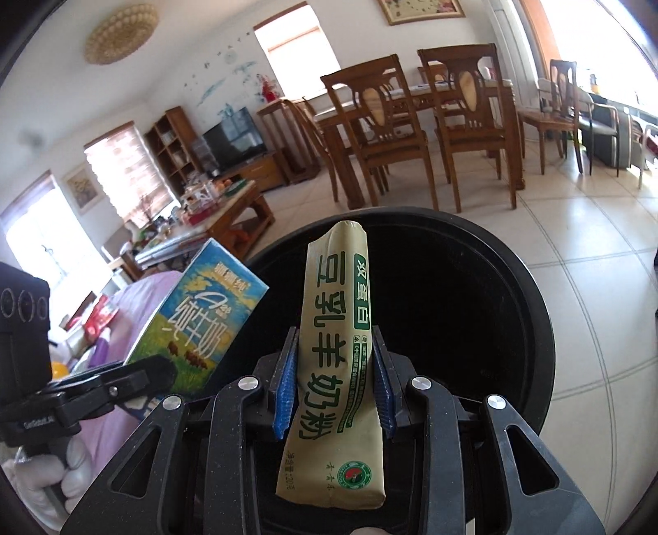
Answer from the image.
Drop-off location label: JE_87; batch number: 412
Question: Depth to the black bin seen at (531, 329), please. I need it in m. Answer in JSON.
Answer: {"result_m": 0.11}

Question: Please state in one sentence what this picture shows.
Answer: A gripper holds a tan packet with green Chinese lettering above a round black container in a bright room with wooden furniture.

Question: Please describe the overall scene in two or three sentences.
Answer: The view looks past a dark gripper holding a tan packet over an open black container on a pale tiled floor. A second gripper at the left is beside a colourful blue and green packet. Behind them are a wooden dining table with chairs, a television, shelving and several bright windows.

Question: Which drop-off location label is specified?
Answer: JE_87

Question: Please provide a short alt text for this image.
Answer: A gripper holding a tan packet above a black container in a bright, tiled room.

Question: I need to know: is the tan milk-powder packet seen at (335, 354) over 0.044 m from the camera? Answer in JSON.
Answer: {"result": true}

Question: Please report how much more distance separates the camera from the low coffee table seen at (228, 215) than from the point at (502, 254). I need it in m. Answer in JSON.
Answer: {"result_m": 1.69}

